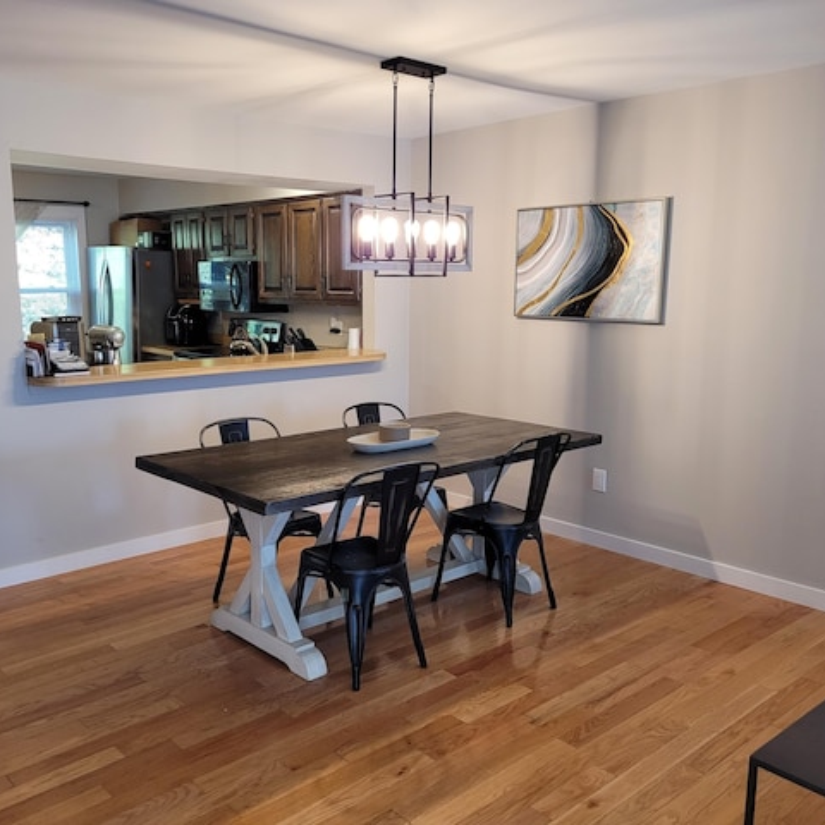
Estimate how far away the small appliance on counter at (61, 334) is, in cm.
539.1
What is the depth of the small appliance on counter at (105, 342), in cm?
468.8
